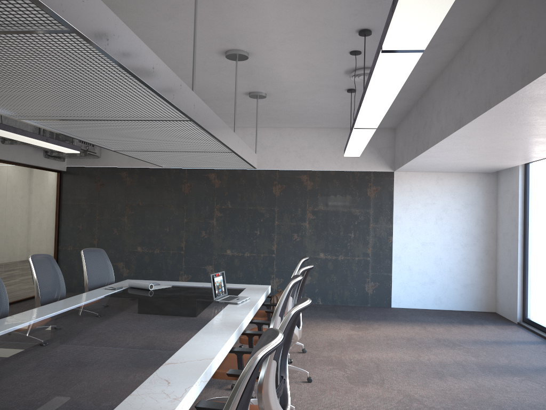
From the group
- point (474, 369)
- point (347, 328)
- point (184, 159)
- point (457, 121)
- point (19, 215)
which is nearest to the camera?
point (457, 121)

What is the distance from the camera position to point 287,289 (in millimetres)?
3519

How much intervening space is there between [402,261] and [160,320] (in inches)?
235

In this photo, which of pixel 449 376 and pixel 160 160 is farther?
pixel 160 160

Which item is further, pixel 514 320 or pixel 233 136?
pixel 514 320

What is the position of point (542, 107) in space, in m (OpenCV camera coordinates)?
(2.11, -0.77, 3.72)

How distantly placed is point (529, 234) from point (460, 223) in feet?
4.50

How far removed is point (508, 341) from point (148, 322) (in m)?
5.10

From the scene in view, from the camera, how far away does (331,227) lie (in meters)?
8.99

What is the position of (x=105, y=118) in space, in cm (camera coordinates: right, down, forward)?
(-122, -63, 344)

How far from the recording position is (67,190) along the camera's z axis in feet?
31.3

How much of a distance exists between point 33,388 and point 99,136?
2.57 metres

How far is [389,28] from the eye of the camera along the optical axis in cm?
208

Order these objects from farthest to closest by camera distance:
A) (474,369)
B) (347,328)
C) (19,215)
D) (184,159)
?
(19,215)
(347,328)
(184,159)
(474,369)

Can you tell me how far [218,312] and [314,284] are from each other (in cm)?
492

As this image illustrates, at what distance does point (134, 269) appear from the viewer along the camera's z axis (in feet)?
30.7

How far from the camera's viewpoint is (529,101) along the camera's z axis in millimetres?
3565

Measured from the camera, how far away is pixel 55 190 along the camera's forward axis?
941cm

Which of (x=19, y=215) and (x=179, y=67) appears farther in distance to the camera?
(x=19, y=215)

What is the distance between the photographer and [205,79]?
6.04m

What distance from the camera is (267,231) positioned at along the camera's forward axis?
911cm

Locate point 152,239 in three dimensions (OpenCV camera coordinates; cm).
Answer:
(-239, 69, 934)

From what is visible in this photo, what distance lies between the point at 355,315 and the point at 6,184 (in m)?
6.29
